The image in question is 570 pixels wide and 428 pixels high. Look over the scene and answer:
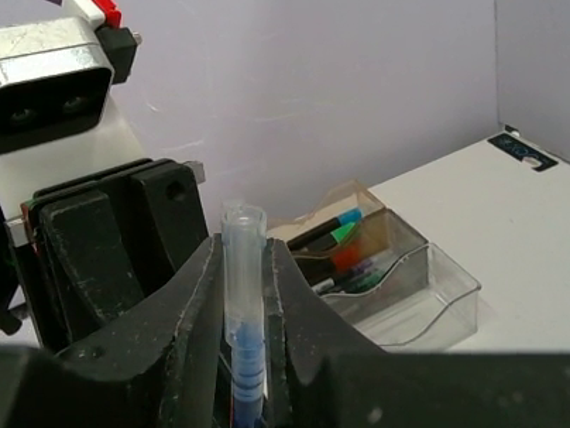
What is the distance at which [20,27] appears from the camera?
17.0 centimetres

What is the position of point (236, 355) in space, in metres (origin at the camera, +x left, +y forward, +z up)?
(0.014, 0.157, -0.040)

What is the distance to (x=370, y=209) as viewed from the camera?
0.679 m

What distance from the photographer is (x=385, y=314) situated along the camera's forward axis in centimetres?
60.6

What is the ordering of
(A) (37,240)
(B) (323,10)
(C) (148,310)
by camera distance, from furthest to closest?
(B) (323,10), (A) (37,240), (C) (148,310)

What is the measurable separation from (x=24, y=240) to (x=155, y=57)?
49.2 centimetres

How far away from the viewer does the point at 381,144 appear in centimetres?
82.1

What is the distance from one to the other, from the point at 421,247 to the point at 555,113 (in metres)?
0.333

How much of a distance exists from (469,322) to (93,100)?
0.458m

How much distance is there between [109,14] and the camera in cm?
20.0

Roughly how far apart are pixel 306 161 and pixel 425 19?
251 millimetres

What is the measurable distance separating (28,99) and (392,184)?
66.2cm

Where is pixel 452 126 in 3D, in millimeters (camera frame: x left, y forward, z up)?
(-256, 850, 134)

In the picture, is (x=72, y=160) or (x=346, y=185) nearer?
(x=72, y=160)

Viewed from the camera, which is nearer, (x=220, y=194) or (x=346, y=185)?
(x=346, y=185)

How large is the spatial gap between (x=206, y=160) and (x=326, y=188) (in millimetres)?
192

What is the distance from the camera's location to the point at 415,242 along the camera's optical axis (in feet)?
1.975

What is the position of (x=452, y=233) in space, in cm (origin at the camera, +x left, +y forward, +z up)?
(-20.4, 68.4, -2.4)

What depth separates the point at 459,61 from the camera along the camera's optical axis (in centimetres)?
79.5

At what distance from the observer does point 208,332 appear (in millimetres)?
106

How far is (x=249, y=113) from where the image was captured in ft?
2.366

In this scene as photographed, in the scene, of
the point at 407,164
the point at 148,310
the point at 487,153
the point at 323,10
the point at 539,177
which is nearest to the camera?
the point at 148,310
